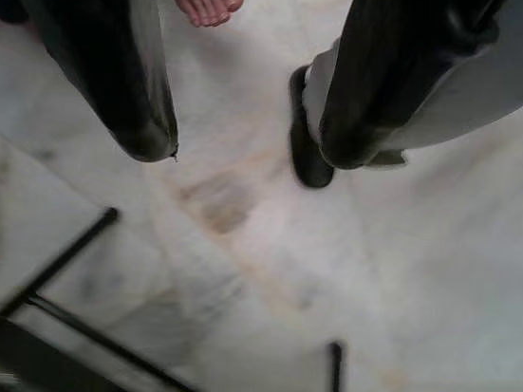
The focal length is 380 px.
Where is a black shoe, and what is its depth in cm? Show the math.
Location: (311, 169)
Edges: (290, 78), (319, 188)
Span in pixels = sqrt((319 - 290)^2 + (188 - 78)^2) = 114 px
Physical span ≈ 18.0 cm
Distance from the camera = focal length * physical span / span in pixels = 380 * 18.0 / 114 = 60.0 cm
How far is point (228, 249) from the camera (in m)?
0.603
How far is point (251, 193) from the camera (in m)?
0.607
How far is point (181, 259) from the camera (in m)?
0.604
